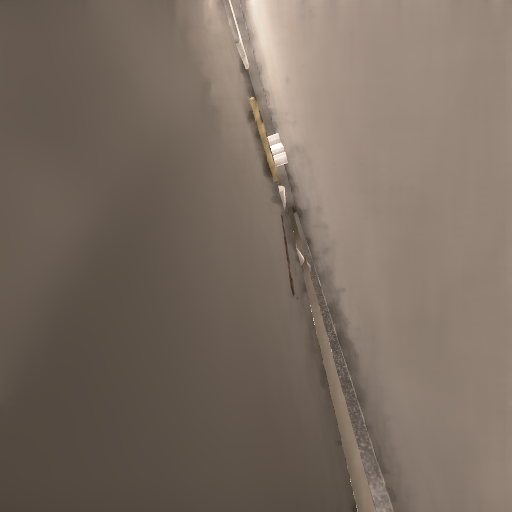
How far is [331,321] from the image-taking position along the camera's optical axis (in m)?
1.470

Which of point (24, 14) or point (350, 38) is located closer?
point (24, 14)

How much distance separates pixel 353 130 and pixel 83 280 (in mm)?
157

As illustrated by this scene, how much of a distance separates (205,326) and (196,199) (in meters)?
0.076

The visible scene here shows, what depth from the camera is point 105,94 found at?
92 mm

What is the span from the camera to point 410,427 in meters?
0.221

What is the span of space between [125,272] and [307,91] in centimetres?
27.0

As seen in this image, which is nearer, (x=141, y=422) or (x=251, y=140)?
(x=141, y=422)

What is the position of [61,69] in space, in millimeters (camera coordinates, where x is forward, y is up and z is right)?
(74, 55, -57)

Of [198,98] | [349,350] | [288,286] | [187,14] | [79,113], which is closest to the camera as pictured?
[79,113]

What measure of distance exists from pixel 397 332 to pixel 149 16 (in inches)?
10.44

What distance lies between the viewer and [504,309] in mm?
68

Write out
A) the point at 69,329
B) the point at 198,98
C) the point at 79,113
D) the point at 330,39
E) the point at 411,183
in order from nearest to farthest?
the point at 69,329 < the point at 79,113 < the point at 411,183 < the point at 330,39 < the point at 198,98

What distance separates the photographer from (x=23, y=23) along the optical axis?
0.065 m

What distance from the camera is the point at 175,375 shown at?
0.087 metres

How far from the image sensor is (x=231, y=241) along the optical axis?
0.202 metres

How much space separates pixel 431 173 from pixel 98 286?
107 mm

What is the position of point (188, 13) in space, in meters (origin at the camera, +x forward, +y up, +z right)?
(0.289, 0.277, -0.077)

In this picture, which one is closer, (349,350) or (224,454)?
(224,454)

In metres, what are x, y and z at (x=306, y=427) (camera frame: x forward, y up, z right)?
(0.299, -0.203, 0.060)

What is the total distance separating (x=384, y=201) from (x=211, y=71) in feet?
1.054

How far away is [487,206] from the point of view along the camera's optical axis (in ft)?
0.210

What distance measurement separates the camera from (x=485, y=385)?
0.087 meters
